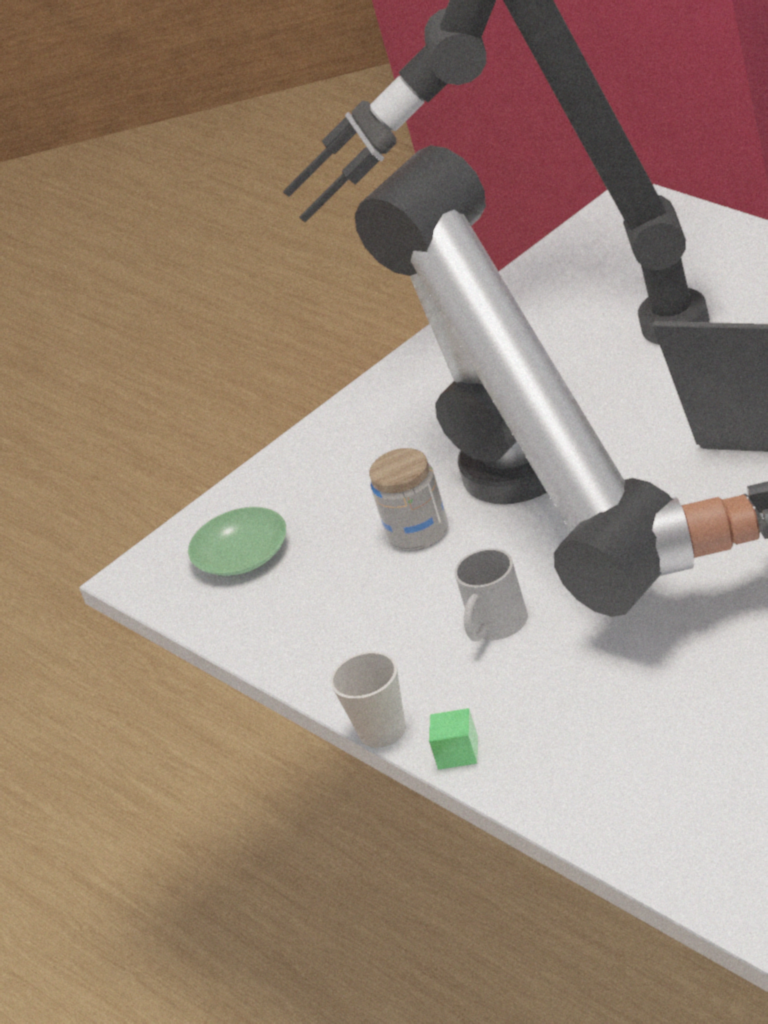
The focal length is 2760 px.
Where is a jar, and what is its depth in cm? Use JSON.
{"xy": [408, 499], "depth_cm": 323.1}
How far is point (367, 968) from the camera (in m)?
3.730
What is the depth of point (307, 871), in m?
3.907
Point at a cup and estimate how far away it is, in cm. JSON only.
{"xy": [371, 697], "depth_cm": 296.7}
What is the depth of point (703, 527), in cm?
297.4
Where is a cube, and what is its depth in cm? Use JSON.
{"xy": [453, 738], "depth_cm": 294.2}
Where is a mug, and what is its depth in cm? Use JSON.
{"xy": [490, 595], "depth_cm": 307.8}
